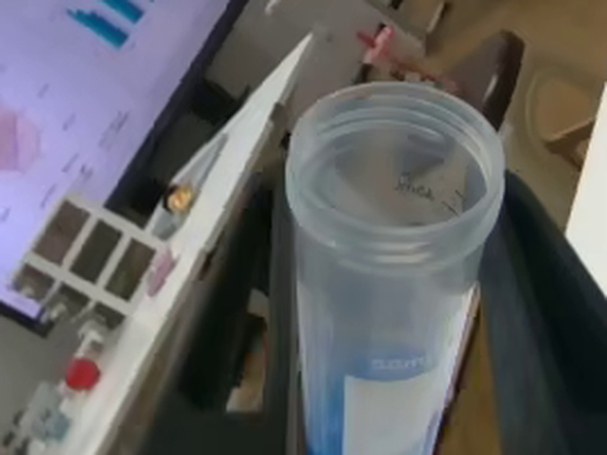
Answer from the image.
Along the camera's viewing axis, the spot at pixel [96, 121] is 2.81 m out.
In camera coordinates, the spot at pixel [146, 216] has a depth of 2.93 m.
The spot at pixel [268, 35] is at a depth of 3.57 m.
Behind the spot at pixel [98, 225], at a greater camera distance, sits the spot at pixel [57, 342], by 0.96 m.
